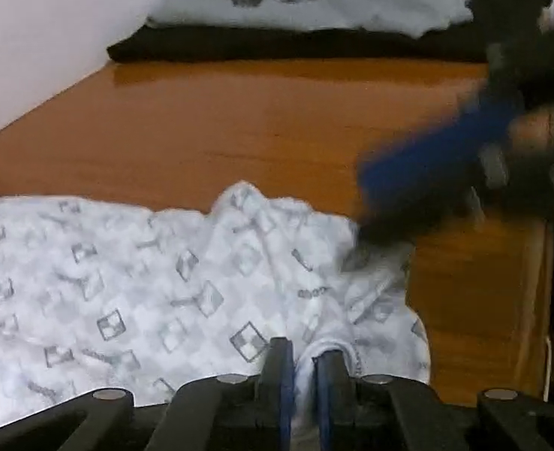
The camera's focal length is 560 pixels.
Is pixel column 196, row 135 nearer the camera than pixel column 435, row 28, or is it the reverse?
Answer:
pixel column 196, row 135
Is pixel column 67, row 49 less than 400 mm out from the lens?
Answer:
no
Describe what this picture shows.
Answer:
A black gripper holds part of a crumpled white cloth with a grey diamond pattern on a brown wooden surface, with a blurry dark and blue object at the right.
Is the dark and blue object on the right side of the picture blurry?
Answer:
Yes, it is blurry
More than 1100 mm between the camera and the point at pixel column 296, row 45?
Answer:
no
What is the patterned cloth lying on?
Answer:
A brown wooden surface
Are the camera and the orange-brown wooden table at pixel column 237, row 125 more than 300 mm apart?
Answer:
yes
